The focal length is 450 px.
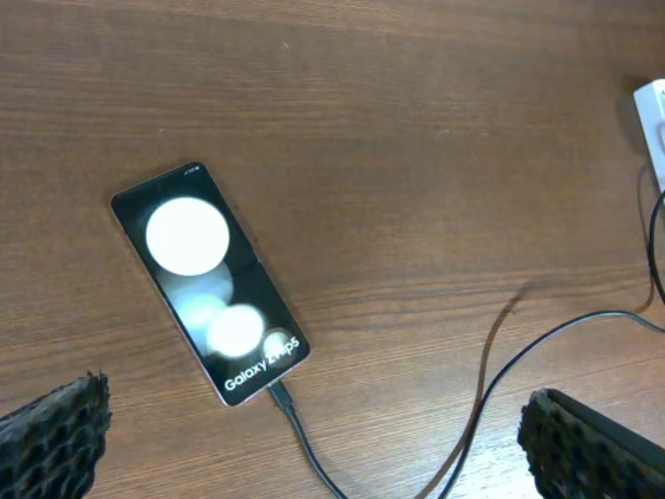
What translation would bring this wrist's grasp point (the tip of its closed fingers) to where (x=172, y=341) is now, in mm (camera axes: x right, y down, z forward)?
(-106, 28, 207)

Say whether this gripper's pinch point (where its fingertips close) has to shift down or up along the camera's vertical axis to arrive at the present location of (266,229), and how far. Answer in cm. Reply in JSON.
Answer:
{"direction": "up", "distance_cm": 4.9}

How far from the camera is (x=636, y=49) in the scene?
0.566m

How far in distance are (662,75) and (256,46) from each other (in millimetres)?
525

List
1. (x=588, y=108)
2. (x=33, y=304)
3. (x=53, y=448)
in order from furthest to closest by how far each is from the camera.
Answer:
(x=588, y=108) > (x=33, y=304) > (x=53, y=448)

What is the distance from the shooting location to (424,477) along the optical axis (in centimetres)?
34.4

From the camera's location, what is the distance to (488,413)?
376mm

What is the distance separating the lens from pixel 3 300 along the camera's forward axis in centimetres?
27.3

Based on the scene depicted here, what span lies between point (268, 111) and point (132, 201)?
5.14 inches

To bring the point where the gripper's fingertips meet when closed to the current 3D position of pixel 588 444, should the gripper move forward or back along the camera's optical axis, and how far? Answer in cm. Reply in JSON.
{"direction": "back", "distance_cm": 1.7}

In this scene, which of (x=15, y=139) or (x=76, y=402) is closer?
(x=76, y=402)

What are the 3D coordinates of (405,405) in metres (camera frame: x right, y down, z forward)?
(0.057, 0.122, 0.351)

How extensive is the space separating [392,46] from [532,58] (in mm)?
176

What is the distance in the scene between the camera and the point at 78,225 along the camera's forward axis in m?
0.297

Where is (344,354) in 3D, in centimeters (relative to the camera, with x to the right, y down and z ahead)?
(0.9, 8.0, 34.3)

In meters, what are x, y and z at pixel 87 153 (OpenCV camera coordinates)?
(-0.170, -0.067, 0.309)

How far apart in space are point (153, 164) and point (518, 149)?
0.346 metres

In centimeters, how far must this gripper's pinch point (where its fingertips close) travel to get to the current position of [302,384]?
24.1

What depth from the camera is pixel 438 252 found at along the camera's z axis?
15.47 inches

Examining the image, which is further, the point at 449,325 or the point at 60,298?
the point at 449,325

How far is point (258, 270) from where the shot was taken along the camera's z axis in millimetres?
326

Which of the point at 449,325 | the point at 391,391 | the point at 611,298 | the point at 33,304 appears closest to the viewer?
the point at 33,304

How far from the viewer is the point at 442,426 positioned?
0.359 meters

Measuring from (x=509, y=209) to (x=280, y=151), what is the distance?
0.226 m

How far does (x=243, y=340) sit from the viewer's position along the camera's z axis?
1.024 feet

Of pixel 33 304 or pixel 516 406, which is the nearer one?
pixel 33 304

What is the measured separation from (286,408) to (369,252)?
136mm
